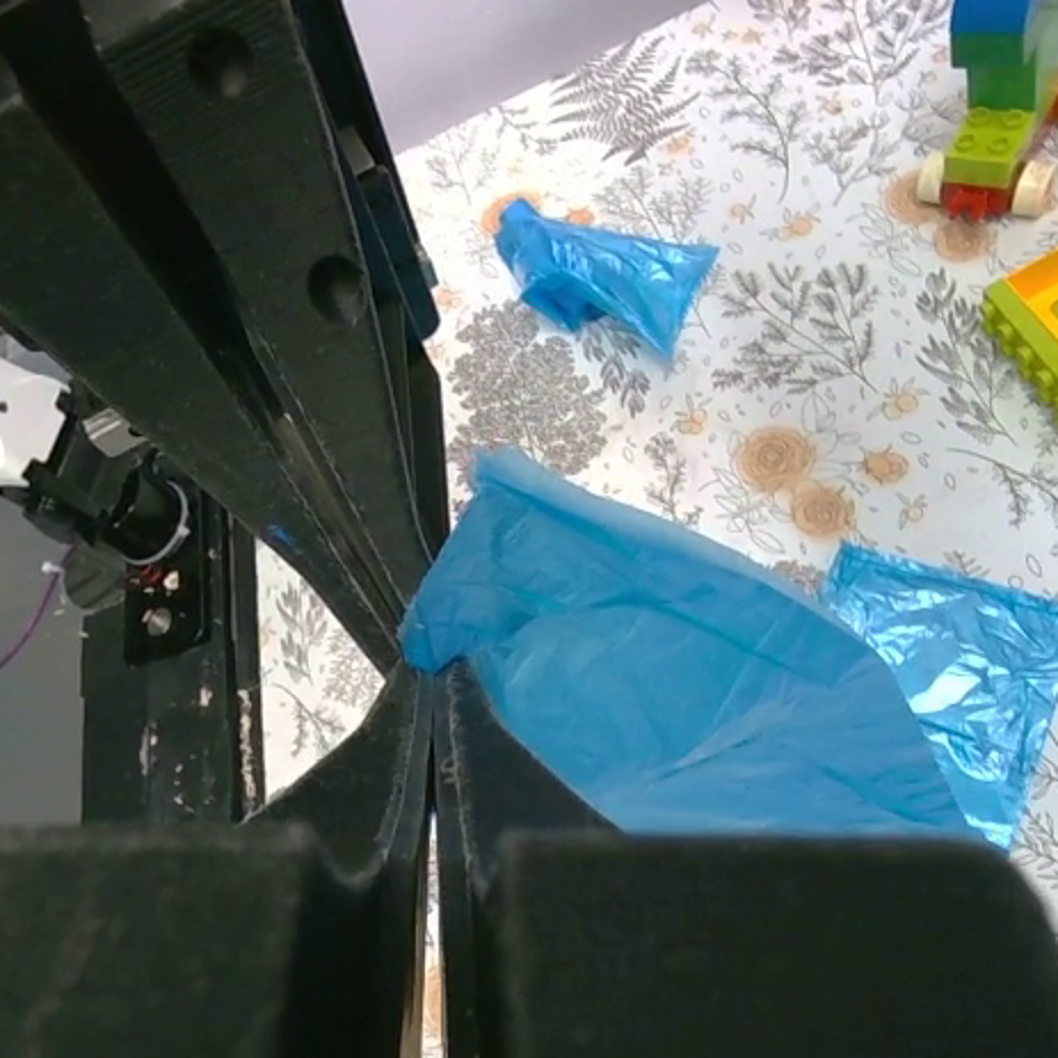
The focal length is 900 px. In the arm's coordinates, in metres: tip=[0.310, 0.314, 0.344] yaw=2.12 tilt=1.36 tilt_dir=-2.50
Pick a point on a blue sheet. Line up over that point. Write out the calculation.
Blue sheet: at (588, 599)
Where the gripper would land: (721, 893)
Error right in the image: about 0.023 m (as if seen from straight overhead; perspective puts the point's pixel left of the landing spot)
Error up in the image: about 0.016 m
Image right, in the arm's axes = (cos(yaw), sin(yaw)) = (cos(2.12), sin(2.12)) = (-0.522, 0.853)
Image up, in the arm's axes = (-sin(yaw), cos(yaw)) = (-0.853, -0.522)
Move = error right * image right + error up * image up = 0.023 * (-0.522, 0.853) + 0.016 * (-0.853, -0.522) = (-0.026, 0.011) m
Target = tip + move = (0.310, 0.314) + (-0.026, 0.011) = (0.284, 0.325) m
Distance to move = sqrt((-0.026)^2 + 0.011^2) = 0.028 m
Lined up already (within 0.02 m)? 0.028 >= 0.02, so no
